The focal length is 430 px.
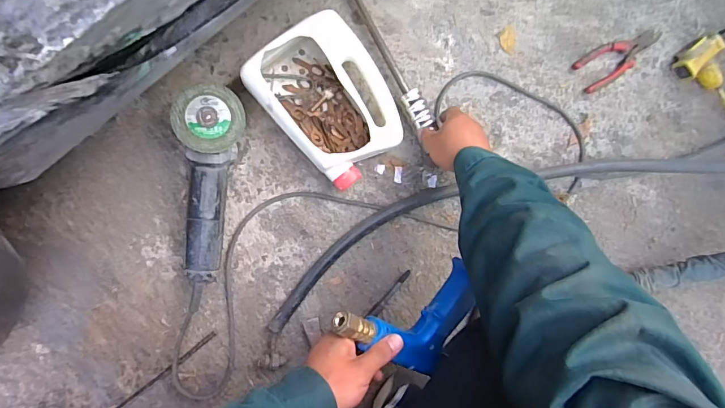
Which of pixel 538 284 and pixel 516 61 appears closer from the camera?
pixel 538 284

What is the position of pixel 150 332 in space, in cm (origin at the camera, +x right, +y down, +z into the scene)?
(-33.4, 20.3, 68.5)

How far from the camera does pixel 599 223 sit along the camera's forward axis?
2.452ft

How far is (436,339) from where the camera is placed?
0.52 m

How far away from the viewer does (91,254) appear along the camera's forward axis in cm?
67.6

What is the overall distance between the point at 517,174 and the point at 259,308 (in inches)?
17.80

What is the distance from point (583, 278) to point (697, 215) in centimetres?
63.2

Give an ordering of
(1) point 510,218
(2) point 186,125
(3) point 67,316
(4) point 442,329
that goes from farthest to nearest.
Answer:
(3) point 67,316, (2) point 186,125, (4) point 442,329, (1) point 510,218

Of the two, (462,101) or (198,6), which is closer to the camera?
(198,6)

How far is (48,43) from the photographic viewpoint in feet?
0.82

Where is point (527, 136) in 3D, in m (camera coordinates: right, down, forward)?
(0.289, -0.118, 0.739)

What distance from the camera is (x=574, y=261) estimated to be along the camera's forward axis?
343mm

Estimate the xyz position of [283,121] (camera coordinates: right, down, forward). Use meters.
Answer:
(-0.113, -0.119, 0.626)

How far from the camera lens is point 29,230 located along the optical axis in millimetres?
668

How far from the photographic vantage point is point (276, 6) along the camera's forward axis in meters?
0.71

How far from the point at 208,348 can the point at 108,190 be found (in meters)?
0.29

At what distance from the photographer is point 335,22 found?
2.136ft

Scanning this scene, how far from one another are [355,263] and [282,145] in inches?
8.89

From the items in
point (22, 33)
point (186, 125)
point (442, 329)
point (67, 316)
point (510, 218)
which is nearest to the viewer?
point (22, 33)

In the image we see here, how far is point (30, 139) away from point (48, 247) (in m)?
0.44

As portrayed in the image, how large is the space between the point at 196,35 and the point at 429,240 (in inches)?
18.42

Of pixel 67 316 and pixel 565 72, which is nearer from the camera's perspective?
pixel 67 316

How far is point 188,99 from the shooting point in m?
0.60
